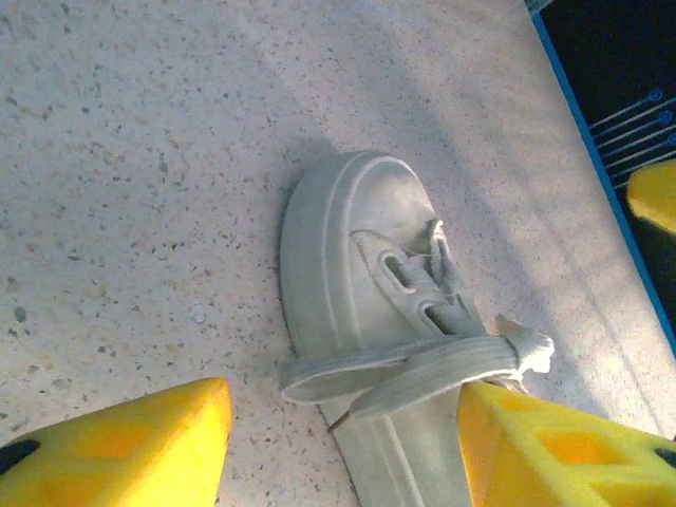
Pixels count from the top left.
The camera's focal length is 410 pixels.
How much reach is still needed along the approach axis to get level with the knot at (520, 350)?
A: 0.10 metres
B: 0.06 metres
B
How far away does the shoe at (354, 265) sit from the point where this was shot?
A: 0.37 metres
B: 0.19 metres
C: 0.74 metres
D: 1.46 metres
B
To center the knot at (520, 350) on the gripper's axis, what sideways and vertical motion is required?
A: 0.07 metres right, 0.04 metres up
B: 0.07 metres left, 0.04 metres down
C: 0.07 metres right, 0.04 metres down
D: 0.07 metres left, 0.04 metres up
C
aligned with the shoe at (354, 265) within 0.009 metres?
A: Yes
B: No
B
